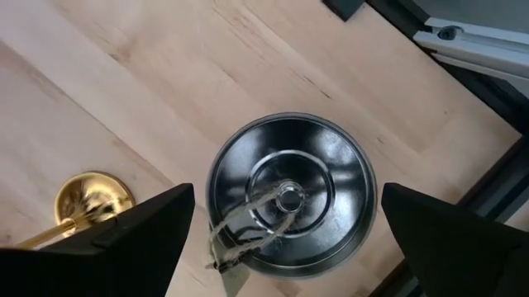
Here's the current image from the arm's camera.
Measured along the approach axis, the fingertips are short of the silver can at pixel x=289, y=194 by 1.1 cm.
